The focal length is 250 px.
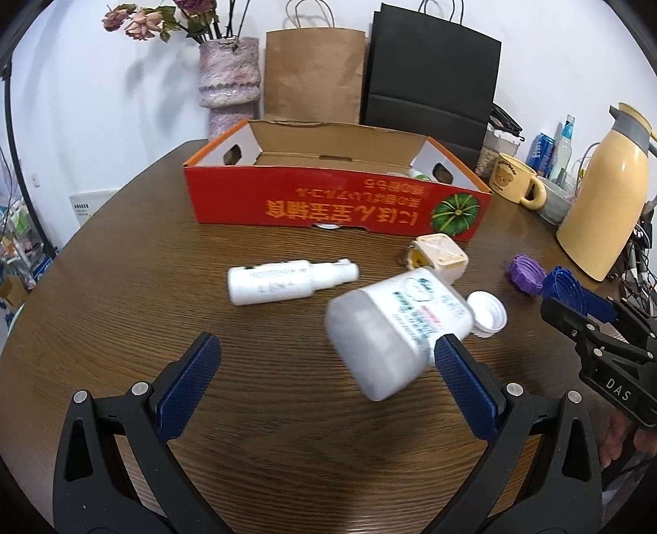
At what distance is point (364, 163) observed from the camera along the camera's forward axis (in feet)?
1.391

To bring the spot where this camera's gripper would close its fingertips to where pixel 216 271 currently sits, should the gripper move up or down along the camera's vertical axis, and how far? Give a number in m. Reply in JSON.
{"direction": "up", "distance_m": 0.025}

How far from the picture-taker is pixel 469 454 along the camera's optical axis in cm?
10.6

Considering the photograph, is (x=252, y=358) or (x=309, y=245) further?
(x=309, y=245)

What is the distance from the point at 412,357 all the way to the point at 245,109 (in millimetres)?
518

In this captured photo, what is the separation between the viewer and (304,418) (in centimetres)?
12.7

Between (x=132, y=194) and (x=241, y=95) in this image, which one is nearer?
(x=132, y=194)

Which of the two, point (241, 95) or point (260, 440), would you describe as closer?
point (260, 440)

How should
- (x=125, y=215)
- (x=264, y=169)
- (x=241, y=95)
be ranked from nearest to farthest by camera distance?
(x=264, y=169), (x=125, y=215), (x=241, y=95)

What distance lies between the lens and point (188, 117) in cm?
50.2

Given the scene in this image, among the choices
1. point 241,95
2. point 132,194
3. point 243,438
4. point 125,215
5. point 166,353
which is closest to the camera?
point 243,438

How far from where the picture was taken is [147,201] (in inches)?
11.64

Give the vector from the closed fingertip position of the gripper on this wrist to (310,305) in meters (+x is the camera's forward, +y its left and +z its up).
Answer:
(0.060, 0.012, 0.001)

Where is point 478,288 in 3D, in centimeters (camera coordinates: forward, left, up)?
(21.7, -15.0, -2.7)

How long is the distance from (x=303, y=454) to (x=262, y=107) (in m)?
0.607

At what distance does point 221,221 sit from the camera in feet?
0.837

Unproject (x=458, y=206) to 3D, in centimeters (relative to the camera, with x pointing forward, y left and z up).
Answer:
(23.6, -13.9, 5.7)

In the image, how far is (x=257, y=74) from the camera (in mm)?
393

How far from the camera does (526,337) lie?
0.570 ft

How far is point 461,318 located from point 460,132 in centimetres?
43.3

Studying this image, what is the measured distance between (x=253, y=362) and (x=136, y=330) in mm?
104

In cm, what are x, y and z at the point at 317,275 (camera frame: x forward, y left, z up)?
(18.4, 0.7, -1.0)

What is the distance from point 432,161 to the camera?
362 millimetres

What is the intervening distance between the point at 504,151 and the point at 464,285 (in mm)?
421

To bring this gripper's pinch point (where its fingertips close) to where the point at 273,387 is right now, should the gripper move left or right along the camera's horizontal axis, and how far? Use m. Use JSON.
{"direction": "left", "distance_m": 0.033}

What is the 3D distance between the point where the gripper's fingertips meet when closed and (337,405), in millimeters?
53

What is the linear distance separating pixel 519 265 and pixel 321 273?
21.8 centimetres
